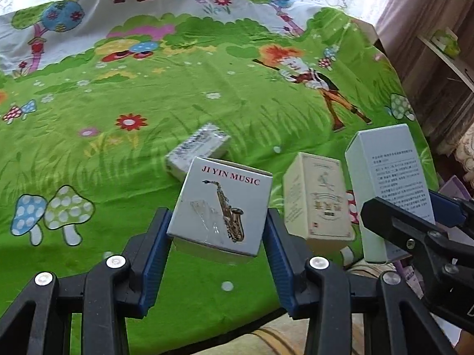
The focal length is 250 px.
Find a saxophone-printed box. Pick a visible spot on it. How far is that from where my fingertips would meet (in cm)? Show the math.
Where the fingertips would meet: pixel (215, 213), depth: about 13.1 cm
Saxophone-printed box: pixel (220, 209), depth: about 10.7 cm
Forward = object depth - fingertip depth = 10.7 - 13.1 = -2.4 cm
Right of the fingertips: about 0.2 cm
Down from the fingertips: about -0.8 cm
Total distance = sqrt(forward^2 + right^2 + down^2) = sqrt((-2.4)^2 + 0.2^2 + (-0.8)^2) = 2.5 cm
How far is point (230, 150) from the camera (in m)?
0.31
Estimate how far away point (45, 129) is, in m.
0.28
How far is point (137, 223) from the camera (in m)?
0.23
